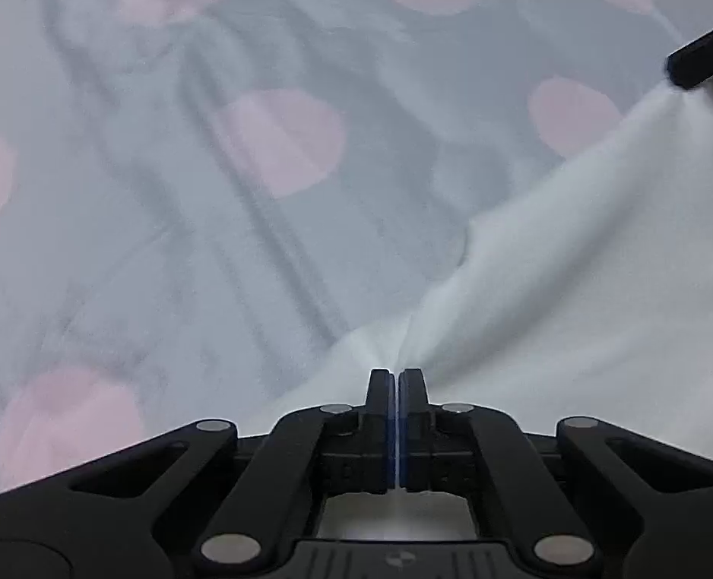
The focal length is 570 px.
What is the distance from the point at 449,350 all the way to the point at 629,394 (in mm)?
81

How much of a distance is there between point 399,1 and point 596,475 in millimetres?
335

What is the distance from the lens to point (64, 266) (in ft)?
0.743

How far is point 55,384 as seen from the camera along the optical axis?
0.203 meters

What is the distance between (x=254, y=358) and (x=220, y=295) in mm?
31

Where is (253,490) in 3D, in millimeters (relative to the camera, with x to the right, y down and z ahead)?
(-15, 29, 76)

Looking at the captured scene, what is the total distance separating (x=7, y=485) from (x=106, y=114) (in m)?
0.188

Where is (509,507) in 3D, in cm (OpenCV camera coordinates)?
(2.0, 2.9, 7.0)

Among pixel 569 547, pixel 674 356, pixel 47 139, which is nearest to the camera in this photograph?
pixel 569 547

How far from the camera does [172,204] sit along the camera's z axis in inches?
9.70

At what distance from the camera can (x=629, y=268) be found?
23.1cm

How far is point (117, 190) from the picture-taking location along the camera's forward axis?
9.71 inches

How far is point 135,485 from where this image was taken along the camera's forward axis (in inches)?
3.20

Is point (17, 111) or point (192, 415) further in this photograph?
point (17, 111)

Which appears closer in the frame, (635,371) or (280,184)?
(635,371)

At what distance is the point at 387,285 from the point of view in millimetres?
238

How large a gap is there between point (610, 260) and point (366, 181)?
4.62 inches

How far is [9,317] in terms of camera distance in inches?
8.36

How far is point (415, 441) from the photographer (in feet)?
0.347

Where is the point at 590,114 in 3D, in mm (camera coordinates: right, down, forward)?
(137, -103, 302)

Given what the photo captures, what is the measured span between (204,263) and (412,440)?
15.4 centimetres

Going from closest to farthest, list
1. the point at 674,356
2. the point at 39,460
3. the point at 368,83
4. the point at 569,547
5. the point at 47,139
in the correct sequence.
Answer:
1. the point at 569,547
2. the point at 39,460
3. the point at 674,356
4. the point at 47,139
5. the point at 368,83
